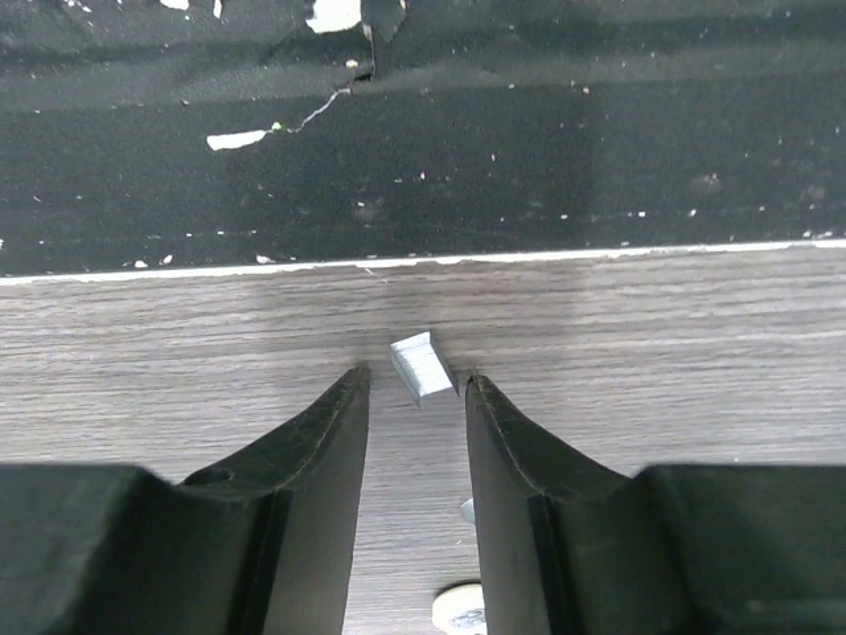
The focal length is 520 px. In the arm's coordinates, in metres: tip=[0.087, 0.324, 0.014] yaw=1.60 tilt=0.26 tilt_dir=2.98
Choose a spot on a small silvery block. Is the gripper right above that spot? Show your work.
Small silvery block: at (421, 367)
Going straight down, the gripper lands at: (415, 375)
Error right in the image: about 0.001 m
Error up in the image: about 0.003 m
Image right, in the arm's axes = (cos(yaw), sin(yaw)) = (cos(1.60), sin(1.60)) = (-0.029, 1.000)
Image up, in the arm's axes = (-sin(yaw), cos(yaw)) = (-1.000, -0.029)
Move = error right * image right + error up * image up = 0.001 * (-0.029, 1.000) + 0.003 * (-1.000, -0.029) = (-0.003, 0.001) m
New position = tip + move = (0.087, 0.324) + (-0.003, 0.001) = (0.084, 0.325) m
Distance to move = sqrt((-0.003)^2 + 0.001^2) = 0.003 m
Lined up (within 0.02 m)? 0.003 < 0.02, so yes
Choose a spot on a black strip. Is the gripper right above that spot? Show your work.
Black strip: at (423, 132)
Going straight down, the gripper lands at: (415, 375)
Error right in the image: about 0.001 m
Error up in the image: about 0.069 m
Image right, in the arm's axes = (cos(yaw), sin(yaw)) = (cos(1.60), sin(1.60)) = (-0.029, 1.000)
Image up, in the arm's axes = (-sin(yaw), cos(yaw)) = (-1.000, -0.029)
Move = error right * image right + error up * image up = 0.001 * (-0.029, 1.000) + 0.069 * (-1.000, -0.029) = (-0.069, -0.001) m
New position = tip + move = (0.087, 0.324) + (-0.069, -0.001) = (0.018, 0.323) m
Distance to move = sqrt((-0.069)^2 + (-0.001)^2) = 0.069 m
Lined up (within 0.02 m)? 0.069 >= 0.02, so no
